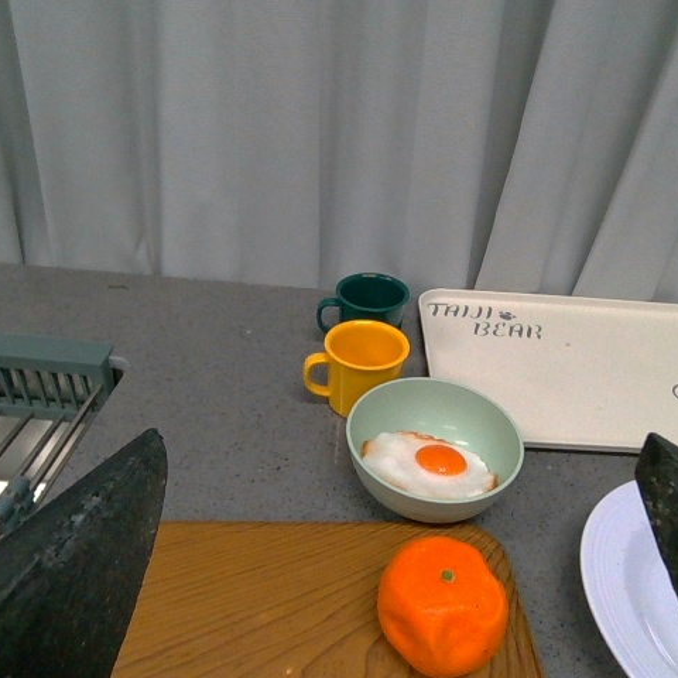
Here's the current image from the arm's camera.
| left or right the orange | right |
| the orange distance from viewpoint | 30.6cm |
